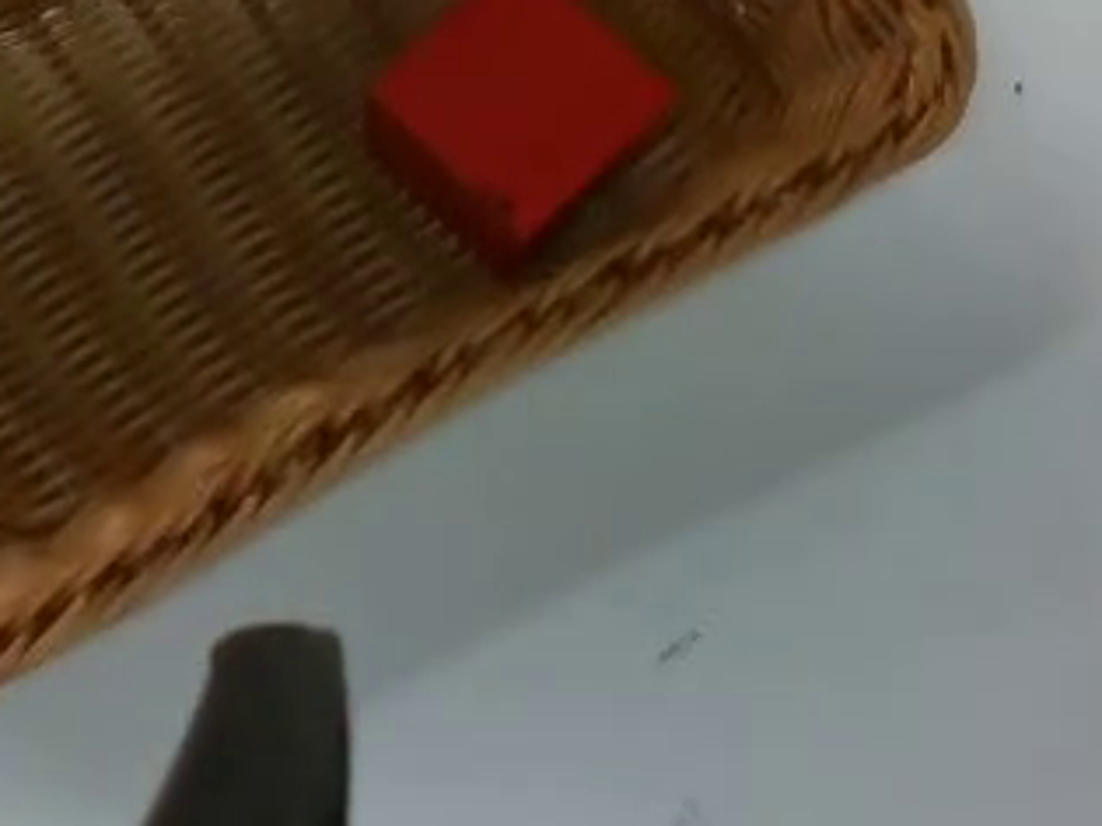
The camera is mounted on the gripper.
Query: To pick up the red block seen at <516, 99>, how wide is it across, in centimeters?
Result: 5.9cm or so.
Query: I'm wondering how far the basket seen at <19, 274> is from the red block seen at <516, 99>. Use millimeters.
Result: 129mm
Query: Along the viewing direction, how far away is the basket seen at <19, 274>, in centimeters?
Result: Close to 51.8cm.
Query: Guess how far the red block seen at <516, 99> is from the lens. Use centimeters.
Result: The camera is 47.8cm from the red block seen at <516, 99>.
